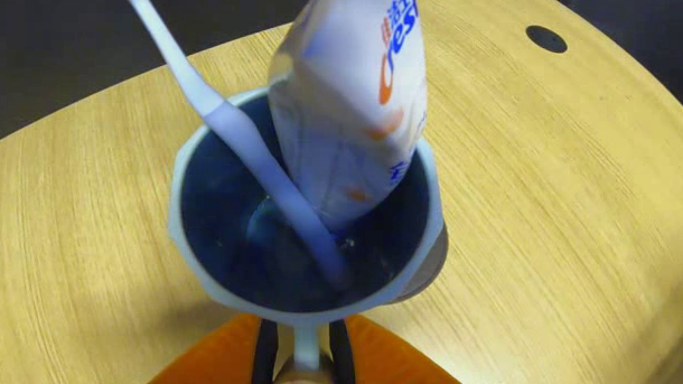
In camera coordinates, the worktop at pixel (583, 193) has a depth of 0.239 m.
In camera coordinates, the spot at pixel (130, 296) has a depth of 0.196 m.
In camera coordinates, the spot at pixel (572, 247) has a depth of 0.218 m.
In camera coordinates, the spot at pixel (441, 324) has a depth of 0.196 m.
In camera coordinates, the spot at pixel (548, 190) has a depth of 0.238 m.
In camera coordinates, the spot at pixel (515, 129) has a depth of 0.259 m.
